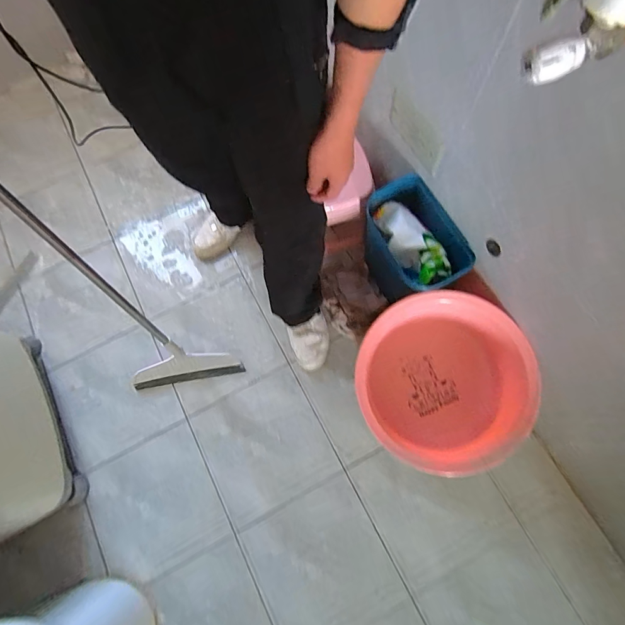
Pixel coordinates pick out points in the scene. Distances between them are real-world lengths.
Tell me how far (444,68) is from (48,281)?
114.1 cm

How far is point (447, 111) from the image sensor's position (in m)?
0.680

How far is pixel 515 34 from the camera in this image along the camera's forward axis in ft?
1.608

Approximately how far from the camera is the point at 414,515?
880 mm

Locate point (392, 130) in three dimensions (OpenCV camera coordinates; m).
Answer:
(0.179, -0.409, 0.845)

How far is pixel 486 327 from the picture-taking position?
0.830 m

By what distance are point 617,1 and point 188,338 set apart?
978 mm

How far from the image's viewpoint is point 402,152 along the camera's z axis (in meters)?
0.849

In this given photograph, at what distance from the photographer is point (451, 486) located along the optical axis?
88.7cm

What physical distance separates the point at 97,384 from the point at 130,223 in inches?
19.17

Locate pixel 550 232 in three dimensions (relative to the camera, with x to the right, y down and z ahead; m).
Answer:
(0.372, -0.124, 0.587)

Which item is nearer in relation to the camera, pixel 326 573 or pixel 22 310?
pixel 326 573

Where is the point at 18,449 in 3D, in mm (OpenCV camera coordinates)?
(-602, 281, 771)

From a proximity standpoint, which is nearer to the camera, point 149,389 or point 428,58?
point 428,58

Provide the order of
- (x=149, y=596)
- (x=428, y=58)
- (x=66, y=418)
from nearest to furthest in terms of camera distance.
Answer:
(x=428, y=58)
(x=149, y=596)
(x=66, y=418)

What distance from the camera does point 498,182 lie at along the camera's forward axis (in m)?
0.632

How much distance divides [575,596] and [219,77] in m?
1.173

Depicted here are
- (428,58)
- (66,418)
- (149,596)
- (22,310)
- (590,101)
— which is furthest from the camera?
(22,310)

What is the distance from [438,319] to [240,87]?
0.627m

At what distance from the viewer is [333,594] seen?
84.7cm

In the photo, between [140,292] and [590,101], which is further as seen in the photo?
[140,292]

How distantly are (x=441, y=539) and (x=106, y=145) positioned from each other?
146.3cm

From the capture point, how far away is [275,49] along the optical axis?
1.335 feet
